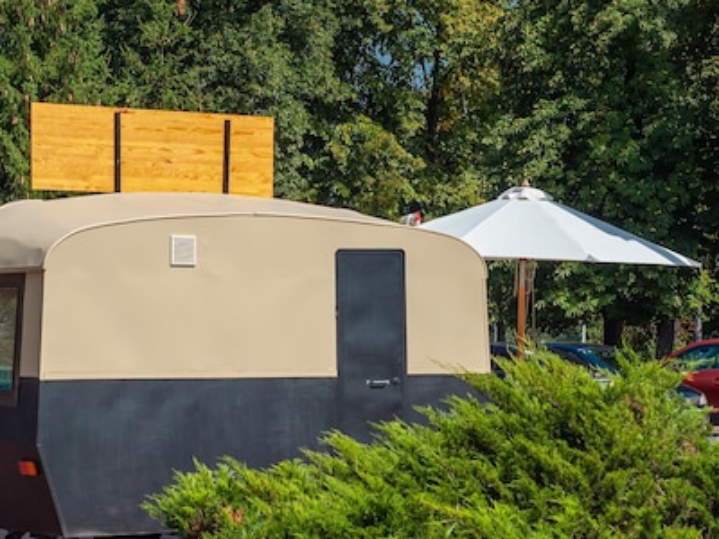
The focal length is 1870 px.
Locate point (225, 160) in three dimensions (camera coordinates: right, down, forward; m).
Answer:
(-1.00, -0.81, 14.02)

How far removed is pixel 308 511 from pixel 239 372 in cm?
261

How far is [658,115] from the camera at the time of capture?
44550 mm

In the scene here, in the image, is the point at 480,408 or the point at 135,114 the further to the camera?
the point at 135,114

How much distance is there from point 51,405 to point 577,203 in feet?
112

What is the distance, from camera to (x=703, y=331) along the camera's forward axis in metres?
54.0

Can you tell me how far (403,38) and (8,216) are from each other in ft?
137

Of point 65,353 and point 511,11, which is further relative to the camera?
point 511,11

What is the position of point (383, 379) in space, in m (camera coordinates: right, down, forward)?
(0.16, 0.74, 12.61)

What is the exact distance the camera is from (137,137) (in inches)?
536

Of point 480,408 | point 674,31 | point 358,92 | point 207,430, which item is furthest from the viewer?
point 358,92

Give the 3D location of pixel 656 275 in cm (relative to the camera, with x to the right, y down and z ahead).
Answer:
(698, 15, 4388)

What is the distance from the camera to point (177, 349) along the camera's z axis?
472 inches

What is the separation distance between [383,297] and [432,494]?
315 centimetres

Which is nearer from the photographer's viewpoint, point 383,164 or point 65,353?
point 65,353

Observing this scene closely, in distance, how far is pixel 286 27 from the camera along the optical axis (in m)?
50.2

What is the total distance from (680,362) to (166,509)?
325 centimetres

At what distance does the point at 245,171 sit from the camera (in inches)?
556

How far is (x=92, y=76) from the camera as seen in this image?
46.0 m

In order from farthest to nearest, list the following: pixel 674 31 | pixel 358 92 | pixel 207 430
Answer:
pixel 358 92
pixel 674 31
pixel 207 430

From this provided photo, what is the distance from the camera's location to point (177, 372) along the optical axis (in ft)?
39.3

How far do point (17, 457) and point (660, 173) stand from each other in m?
34.6

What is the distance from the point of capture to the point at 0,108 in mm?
45467
